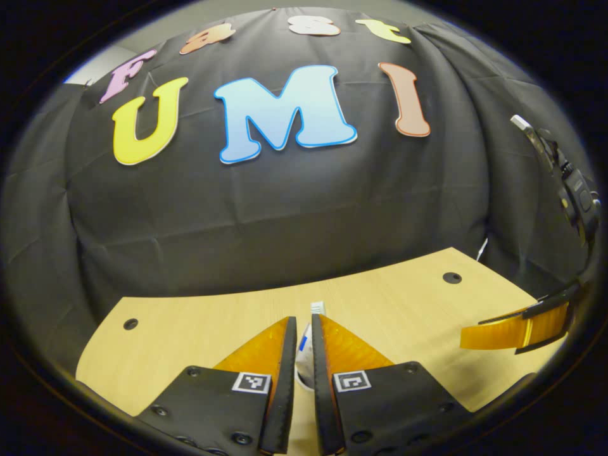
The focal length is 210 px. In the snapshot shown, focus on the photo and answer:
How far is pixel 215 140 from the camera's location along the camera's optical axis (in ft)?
1.693

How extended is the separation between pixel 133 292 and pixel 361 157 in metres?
1.068

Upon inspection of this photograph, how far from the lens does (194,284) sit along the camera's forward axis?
0.616m

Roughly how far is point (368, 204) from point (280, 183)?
28.2 cm

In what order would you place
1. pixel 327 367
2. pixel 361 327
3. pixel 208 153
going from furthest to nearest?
pixel 208 153 > pixel 361 327 > pixel 327 367

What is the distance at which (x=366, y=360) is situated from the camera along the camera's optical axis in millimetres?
75

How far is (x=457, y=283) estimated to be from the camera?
0.426m

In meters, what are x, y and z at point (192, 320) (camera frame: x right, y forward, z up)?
(-0.298, 0.428, -0.279)

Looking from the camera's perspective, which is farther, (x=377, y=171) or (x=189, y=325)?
(x=377, y=171)

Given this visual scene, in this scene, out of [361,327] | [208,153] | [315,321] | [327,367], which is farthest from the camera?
[208,153]

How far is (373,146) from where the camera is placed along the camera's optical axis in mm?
570

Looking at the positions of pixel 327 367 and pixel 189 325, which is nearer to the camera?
pixel 327 367

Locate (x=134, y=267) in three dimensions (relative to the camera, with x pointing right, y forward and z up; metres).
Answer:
(-0.659, 0.570, -0.169)

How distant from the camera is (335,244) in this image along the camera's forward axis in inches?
25.09

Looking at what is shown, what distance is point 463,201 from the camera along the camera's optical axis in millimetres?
656

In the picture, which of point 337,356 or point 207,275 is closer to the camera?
point 337,356

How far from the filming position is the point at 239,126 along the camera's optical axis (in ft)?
1.687

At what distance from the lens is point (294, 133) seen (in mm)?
538

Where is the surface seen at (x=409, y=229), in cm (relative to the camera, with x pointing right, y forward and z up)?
(37.7, 65.6, -0.4)

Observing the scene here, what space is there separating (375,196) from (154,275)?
85.0 cm

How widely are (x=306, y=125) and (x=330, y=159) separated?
0.466 ft

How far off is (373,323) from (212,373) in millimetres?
406

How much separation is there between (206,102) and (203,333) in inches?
29.83
